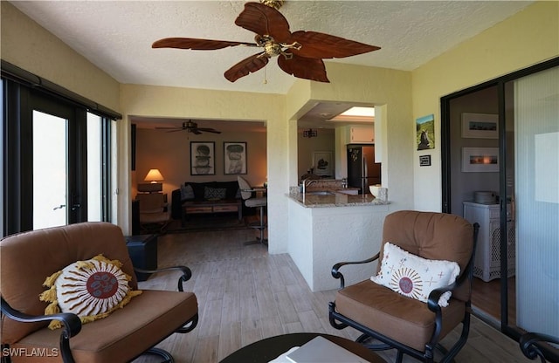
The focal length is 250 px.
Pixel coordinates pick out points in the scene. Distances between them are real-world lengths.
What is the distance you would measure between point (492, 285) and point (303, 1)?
3.33 m

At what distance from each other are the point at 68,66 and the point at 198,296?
257 centimetres

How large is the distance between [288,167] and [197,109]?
1.54 meters

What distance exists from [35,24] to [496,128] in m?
4.77

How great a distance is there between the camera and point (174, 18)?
1.90 meters

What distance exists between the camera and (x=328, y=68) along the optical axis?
267 centimetres

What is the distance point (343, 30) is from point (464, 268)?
6.59ft

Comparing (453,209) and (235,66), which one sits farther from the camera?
(453,209)

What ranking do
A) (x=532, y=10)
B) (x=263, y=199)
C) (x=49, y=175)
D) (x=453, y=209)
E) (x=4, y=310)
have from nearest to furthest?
(x=4, y=310) → (x=532, y=10) → (x=49, y=175) → (x=453, y=209) → (x=263, y=199)

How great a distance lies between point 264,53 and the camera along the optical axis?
5.09 feet

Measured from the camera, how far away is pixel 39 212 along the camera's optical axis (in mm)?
2117

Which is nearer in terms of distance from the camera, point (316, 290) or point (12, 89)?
point (12, 89)

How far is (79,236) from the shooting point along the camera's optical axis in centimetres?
166

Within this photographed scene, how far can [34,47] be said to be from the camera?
1.94m

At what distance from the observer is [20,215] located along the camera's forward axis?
186cm

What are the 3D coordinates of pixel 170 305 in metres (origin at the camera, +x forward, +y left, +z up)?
(1.55, 0.69, -0.79)

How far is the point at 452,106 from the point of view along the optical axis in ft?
9.16

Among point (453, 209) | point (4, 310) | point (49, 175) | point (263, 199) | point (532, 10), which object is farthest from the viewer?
point (263, 199)

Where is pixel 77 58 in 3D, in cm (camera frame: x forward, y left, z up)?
(246, 202, 123)

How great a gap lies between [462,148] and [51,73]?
4246 mm

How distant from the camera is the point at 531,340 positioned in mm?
1140

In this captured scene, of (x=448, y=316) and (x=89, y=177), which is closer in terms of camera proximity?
(x=448, y=316)

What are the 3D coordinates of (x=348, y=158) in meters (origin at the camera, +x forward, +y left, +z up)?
(5.90, -1.65, 0.56)
